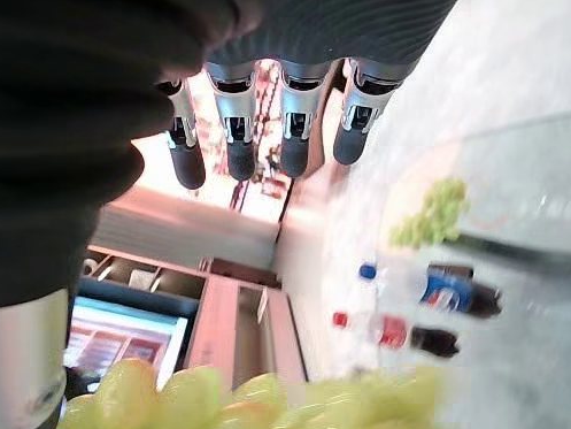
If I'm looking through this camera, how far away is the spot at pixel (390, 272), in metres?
~0.587 metres
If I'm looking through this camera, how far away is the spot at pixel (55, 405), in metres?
~0.072 metres
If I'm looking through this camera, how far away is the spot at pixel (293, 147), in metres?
~0.204 metres
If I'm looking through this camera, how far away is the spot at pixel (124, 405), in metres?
~0.088 metres
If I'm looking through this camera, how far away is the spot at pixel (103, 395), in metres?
~0.093 metres
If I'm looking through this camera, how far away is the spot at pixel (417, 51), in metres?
~0.109 metres
